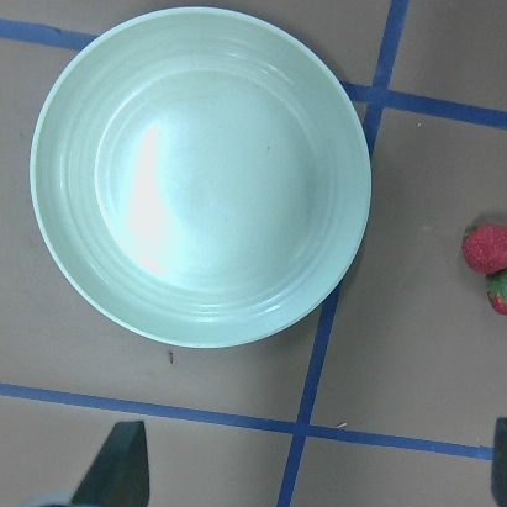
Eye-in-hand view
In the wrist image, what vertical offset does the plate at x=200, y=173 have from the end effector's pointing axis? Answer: 7.1 cm up.
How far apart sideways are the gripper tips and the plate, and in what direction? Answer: 6.4 cm to the left.
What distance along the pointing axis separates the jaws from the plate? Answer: Roughly 21.3 cm.
